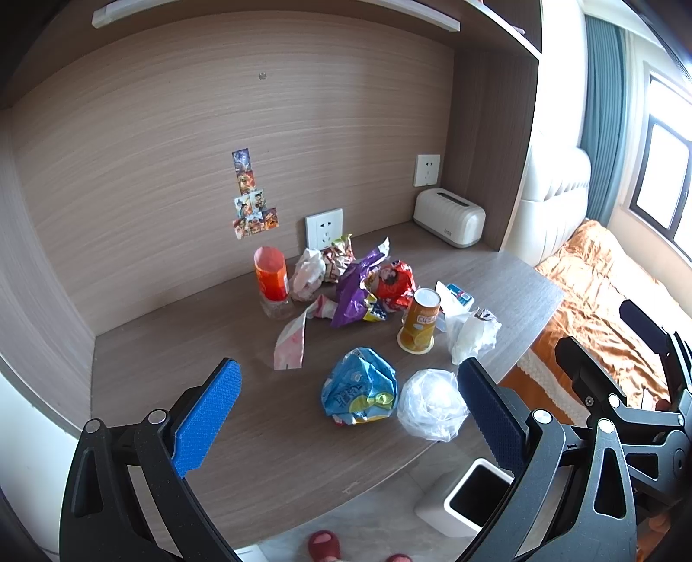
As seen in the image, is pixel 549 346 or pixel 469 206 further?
pixel 549 346

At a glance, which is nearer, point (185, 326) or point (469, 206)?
point (185, 326)

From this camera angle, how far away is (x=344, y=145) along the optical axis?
0.46 m

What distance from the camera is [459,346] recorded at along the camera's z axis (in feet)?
1.13

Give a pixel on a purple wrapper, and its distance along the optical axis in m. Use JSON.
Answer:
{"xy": [355, 289], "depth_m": 0.360}

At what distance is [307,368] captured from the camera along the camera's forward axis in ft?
1.15

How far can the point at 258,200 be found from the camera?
0.43 metres

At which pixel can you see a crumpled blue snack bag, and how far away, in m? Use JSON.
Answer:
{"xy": [360, 387], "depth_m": 0.267}

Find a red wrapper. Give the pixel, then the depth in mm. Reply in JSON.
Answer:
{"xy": [393, 283], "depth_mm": 397}

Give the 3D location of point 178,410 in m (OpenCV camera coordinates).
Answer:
(-0.057, 0.041, 0.070)

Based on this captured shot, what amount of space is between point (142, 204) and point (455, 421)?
53.6 centimetres

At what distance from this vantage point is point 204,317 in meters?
0.41

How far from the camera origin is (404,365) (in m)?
0.36

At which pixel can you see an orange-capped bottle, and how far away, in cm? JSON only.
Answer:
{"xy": [272, 276], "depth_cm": 35.7}

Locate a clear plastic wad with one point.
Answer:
(432,404)

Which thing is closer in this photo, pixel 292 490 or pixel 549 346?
pixel 292 490

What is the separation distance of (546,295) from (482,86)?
501 mm

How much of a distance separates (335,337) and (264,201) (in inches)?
10.59

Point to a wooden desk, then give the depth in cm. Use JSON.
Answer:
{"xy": [164, 371], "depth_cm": 32.7}

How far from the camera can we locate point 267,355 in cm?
36.6

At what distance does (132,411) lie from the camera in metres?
0.27

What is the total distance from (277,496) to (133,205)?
451 mm

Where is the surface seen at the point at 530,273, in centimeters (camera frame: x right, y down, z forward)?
(44.5, -4.1, 53.0)
